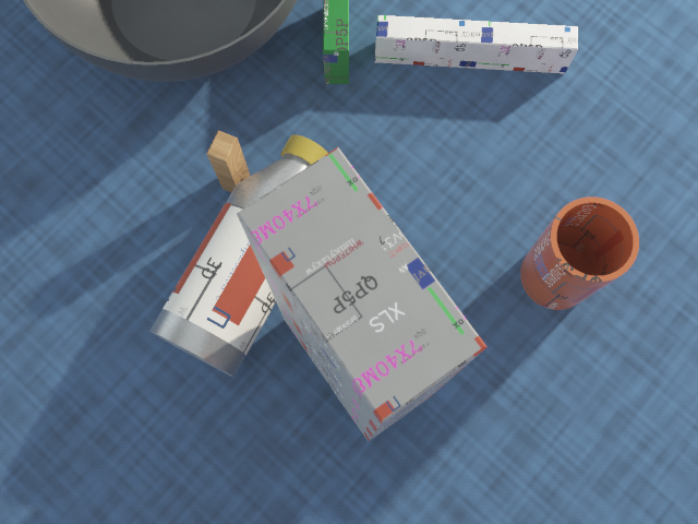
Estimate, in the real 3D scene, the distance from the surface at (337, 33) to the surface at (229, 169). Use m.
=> 0.116 meters.
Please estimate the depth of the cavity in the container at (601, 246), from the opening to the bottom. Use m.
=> 0.081 meters.
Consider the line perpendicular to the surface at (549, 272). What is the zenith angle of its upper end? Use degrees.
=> 89 deg.
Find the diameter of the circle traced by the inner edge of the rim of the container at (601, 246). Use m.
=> 0.042 meters.
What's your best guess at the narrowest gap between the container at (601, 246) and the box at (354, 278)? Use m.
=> 0.092 meters.
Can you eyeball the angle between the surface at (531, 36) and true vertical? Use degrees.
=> 90 deg.
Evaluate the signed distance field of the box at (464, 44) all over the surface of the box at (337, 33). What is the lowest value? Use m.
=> 0.018 meters.
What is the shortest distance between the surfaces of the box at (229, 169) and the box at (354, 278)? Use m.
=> 0.087 meters.
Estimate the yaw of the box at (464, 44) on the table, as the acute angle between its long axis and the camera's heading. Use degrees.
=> 86 deg.
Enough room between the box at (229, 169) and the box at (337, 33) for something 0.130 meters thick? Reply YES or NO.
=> NO.
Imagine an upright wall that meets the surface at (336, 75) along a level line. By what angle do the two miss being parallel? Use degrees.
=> 0 deg.
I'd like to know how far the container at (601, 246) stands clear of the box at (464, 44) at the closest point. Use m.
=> 0.122 meters.
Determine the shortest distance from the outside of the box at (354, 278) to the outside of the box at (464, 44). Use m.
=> 0.159 meters.
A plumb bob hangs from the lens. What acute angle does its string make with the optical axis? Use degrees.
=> 14 deg.
